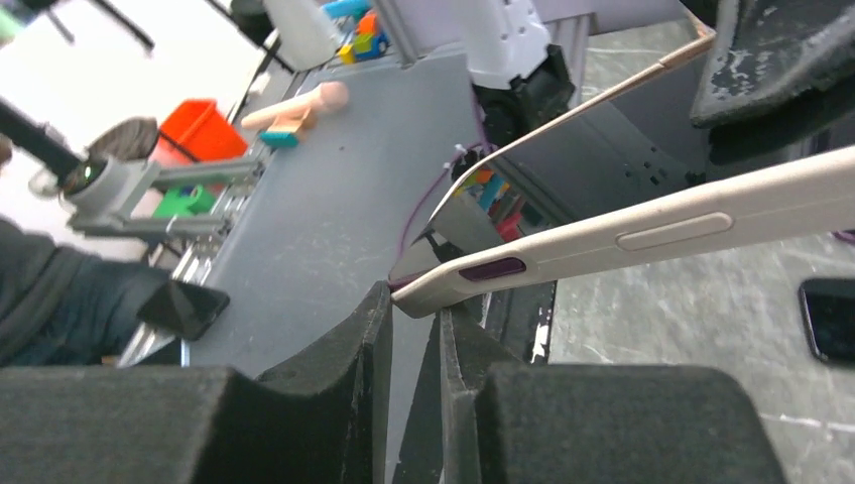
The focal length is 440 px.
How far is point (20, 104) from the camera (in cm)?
184.6
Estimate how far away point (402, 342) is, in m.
0.454
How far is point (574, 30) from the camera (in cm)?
64.5
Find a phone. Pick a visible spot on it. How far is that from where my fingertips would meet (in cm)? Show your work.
Where the fingertips would meet: pixel (418, 295), depth ≈ 14.9 cm
Phone: pixel (186, 307), depth ≈ 60.2 cm
Ahead = object depth - fingertip depth = 60.2 - 14.9 = 45.3 cm
Right of the fingertips ≈ -34.0 cm
Down from the fingertips ≈ 7.4 cm
Total distance = √(ahead² + right² + down²) = √(45.3² + (-34.0)² + 7.4²) = 57.1 cm
